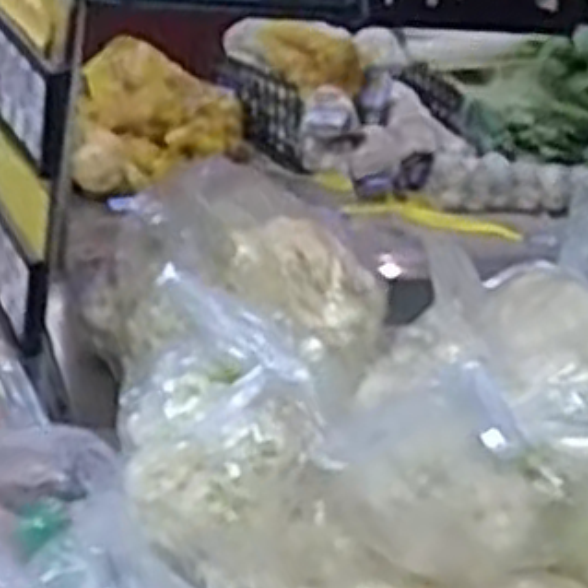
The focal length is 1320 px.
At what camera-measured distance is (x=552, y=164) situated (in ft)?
5.460

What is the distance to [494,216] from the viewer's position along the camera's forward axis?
1599 mm

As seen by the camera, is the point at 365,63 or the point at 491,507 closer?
the point at 491,507

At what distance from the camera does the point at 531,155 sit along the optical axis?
1.668 m

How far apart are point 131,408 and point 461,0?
1.496ft

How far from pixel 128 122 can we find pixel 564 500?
1.073m

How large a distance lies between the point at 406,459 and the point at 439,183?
93.0 cm

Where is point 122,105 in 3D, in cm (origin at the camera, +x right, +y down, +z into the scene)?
(-21.9, -24.0, 167.2)

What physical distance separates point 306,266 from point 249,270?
0.050 m

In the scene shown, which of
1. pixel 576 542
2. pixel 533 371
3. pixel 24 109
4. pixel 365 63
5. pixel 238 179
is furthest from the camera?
pixel 365 63

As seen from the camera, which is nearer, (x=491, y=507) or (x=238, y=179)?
(x=491, y=507)

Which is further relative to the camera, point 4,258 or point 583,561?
point 4,258

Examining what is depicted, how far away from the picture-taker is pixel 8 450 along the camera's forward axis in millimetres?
801

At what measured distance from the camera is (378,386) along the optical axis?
75.1cm

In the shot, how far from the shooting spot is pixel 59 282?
3.448ft

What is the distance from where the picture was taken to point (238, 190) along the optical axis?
0.991m

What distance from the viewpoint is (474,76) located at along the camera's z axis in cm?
200.0

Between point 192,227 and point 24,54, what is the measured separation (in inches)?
6.92

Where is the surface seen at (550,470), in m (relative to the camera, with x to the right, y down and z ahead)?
(0.127, 0.088, 0.680)

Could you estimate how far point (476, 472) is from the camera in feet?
2.227

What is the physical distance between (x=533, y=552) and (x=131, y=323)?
357 millimetres

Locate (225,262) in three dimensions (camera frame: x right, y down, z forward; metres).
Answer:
(-0.049, -0.023, 0.953)

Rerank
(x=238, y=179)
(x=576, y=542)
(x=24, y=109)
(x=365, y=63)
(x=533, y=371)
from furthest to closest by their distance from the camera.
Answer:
(x=365, y=63)
(x=238, y=179)
(x=24, y=109)
(x=576, y=542)
(x=533, y=371)
